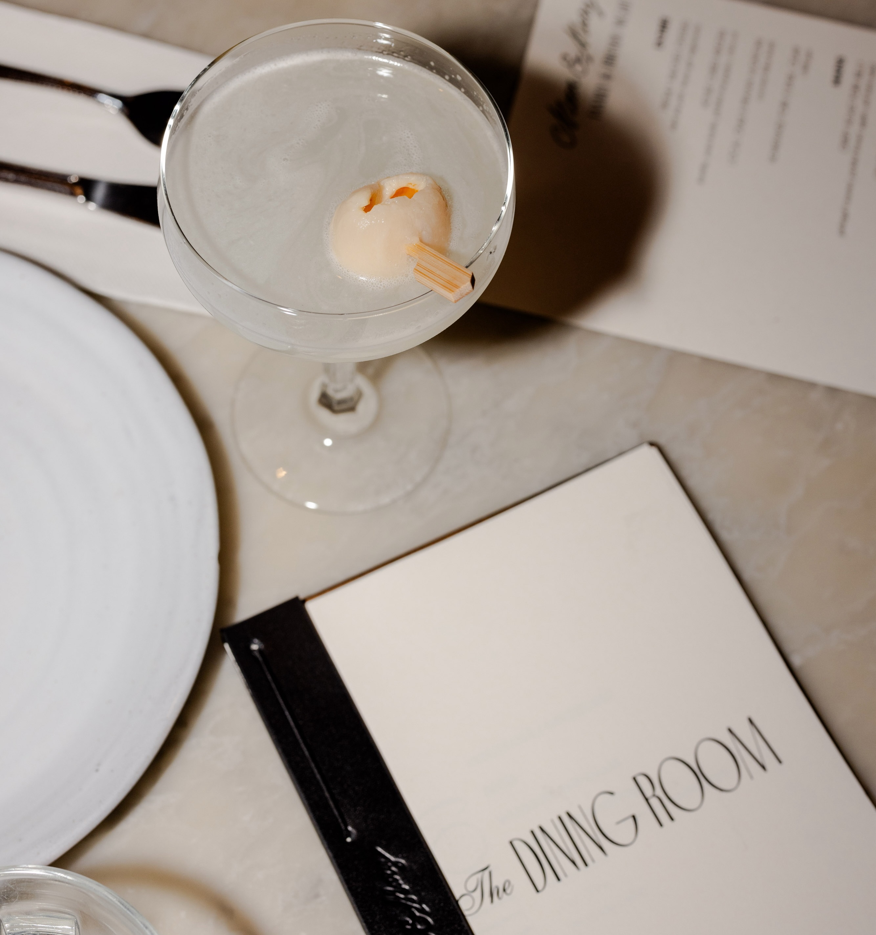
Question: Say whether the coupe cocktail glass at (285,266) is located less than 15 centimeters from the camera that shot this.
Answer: No

